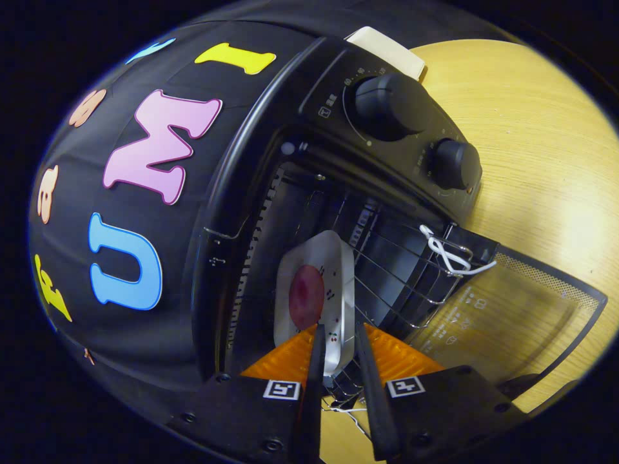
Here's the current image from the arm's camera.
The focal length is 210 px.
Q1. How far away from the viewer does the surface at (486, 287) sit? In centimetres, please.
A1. 11.4 centimetres

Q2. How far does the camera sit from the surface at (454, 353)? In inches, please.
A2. 4.5 inches

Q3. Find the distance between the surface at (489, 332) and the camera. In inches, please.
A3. 3.8 inches

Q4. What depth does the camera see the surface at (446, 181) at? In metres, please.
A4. 0.100 metres

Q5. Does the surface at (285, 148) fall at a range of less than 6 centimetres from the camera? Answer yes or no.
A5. no

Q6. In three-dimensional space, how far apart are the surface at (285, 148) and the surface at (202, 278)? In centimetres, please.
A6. 7.4 centimetres

